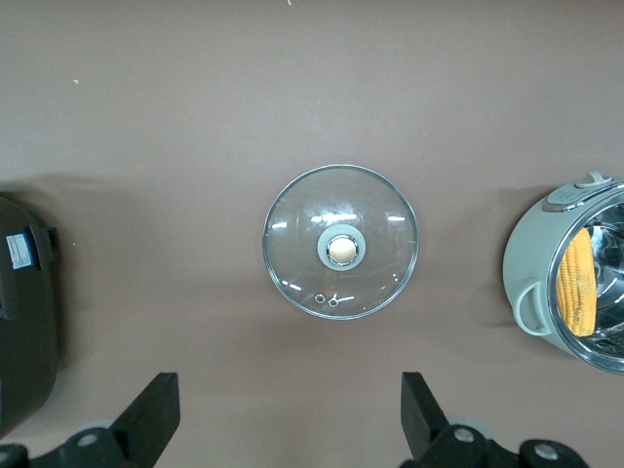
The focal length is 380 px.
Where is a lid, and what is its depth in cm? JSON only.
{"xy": [341, 239], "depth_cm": 53.0}
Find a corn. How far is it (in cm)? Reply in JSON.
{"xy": [577, 296], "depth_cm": 49.6}
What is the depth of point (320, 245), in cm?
54.8
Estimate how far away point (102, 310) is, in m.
0.601
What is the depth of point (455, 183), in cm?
57.2
